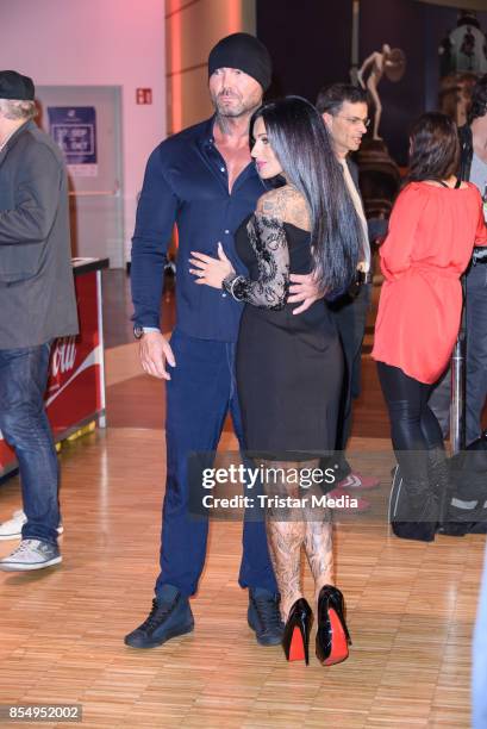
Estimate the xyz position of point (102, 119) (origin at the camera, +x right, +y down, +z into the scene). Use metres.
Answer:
(-1.78, -3.11, 15.29)

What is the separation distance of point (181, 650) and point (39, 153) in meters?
1.67

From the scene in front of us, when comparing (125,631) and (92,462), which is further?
(92,462)

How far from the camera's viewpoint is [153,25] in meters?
15.0

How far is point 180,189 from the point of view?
129 inches

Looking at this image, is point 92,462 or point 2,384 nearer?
point 2,384

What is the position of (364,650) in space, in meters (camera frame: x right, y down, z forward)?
(0.35, 0.82, 3.45)

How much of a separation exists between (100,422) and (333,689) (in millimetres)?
3379

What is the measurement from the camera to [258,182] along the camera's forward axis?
3301 millimetres

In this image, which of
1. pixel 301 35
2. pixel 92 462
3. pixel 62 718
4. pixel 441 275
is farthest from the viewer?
pixel 301 35

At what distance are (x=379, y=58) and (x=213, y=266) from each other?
12.2 metres

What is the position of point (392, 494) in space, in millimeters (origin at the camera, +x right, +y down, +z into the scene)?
(581, 509, 4695)

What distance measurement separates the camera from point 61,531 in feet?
14.2

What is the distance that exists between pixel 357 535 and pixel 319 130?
6.45 ft

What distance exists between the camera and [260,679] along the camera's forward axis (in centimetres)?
324

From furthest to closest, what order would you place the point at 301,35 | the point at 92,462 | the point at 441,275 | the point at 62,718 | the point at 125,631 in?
the point at 301,35 → the point at 92,462 → the point at 441,275 → the point at 125,631 → the point at 62,718

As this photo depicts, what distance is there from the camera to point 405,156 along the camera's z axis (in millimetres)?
15383

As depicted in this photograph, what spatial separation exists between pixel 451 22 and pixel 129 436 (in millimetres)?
11470

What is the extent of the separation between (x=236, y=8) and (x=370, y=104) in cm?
297

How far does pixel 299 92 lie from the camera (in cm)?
1257

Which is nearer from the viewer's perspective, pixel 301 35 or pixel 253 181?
pixel 253 181

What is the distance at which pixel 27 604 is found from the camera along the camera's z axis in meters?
3.83

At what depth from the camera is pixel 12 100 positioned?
397 cm
